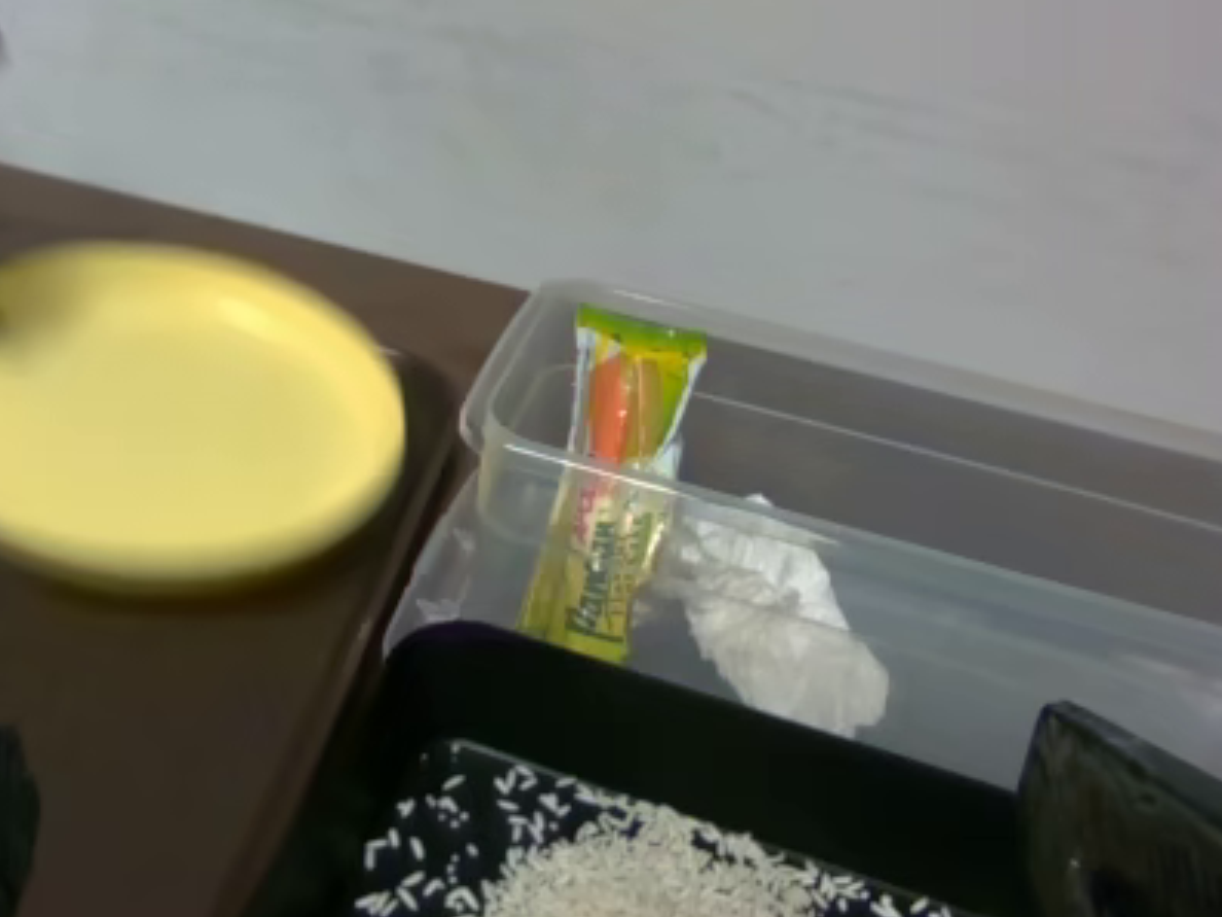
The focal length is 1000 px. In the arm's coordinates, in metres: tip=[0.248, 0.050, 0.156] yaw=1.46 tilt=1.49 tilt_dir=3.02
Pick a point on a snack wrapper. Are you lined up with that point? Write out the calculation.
Snack wrapper: pixel (643, 359)
Going straight down, the gripper lands: below the image
Gap right in the image ≈ 0.054 m
Gap up in the image ≈ 0.253 m
Image right, in the arm's axes = (cos(yaw), sin(yaw)) = (cos(1.46), sin(1.46)) = (0.111, 0.994)
Image up, in the arm's axes = (-sin(yaw), cos(yaw)) = (-0.994, 0.111)
Move = gap right × image right + gap up × image up = 0.054 × (0.111, 0.994) + 0.253 × (-0.994, 0.111) = (-0.245, 0.082) m
New position = tip + move = (0.248, 0.050) + (-0.245, 0.082) = (0.003, 0.132) m
Distance to move = √((-0.245)² + 0.082²) = 0.258 m
Lined up (within 0.02 m)? 0.258 ≥ 0.02, so no
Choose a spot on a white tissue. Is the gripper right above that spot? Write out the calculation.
White tissue: pixel (785, 653)
Going straight down, the gripper lands: below the image
Gap right in the image ≈ 0.108 m
Gap up in the image ≈ 0.187 m
Image right, in the arm's axes = (cos(yaw), sin(yaw)) = (cos(1.46), sin(1.46)) = (0.111, 0.994)
Image up, in the arm's axes = (-sin(yaw), cos(yaw)) = (-0.994, 0.111)
Move = gap right × image right + gap up × image up = 0.108 × (0.111, 0.994) + 0.187 × (-0.994, 0.111) = (-0.174, 0.128) m
New position = tip + move = (0.248, 0.050) + (-0.174, 0.128) = (0.074, 0.178) m
Distance to move = √((-0.174)² + 0.128²) = 0.216 m
Lined up (within 0.02 m)? 0.216 ≥ 0.02, so no
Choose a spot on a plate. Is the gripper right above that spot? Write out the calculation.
Plate: pixel (149, 433)
Going straight down, the gripper lands: below the image
Gap right in the image ≈ -0.123 m
Gap up in the image ≈ 0.267 m
Image right, in the arm's axes = (cos(yaw), sin(yaw)) = (cos(1.46), sin(1.46)) = (0.111, 0.994)
Image up, in the arm's axes = (-sin(yaw), cos(yaw)) = (-0.994, 0.111)
Move = gap right × image right + gap up × image up = -0.123 × (0.111, 0.994) + 0.267 × (-0.994, 0.111) = (-0.279, -0.093) m
New position = tip + move = (0.248, 0.050) + (-0.279, -0.093) = (-0.031, -0.043) m
Distance to move = √((-0.279)² + (-0.093)²) = 0.294 m
Lined up (within 0.02 m)? 0.294 ≥ 0.02, so no
